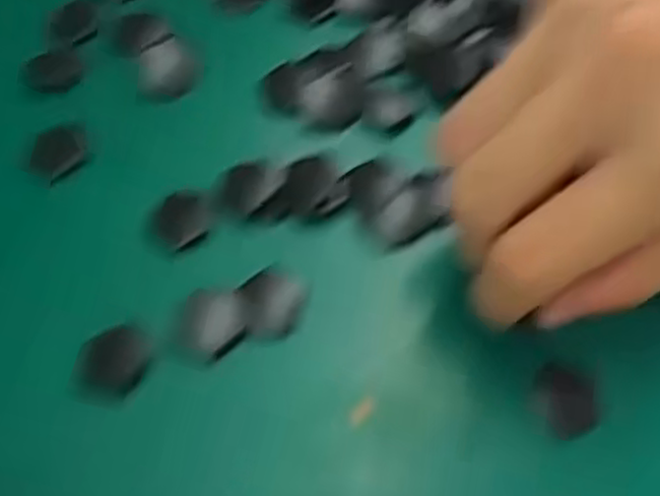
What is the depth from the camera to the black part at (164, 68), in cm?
26.0
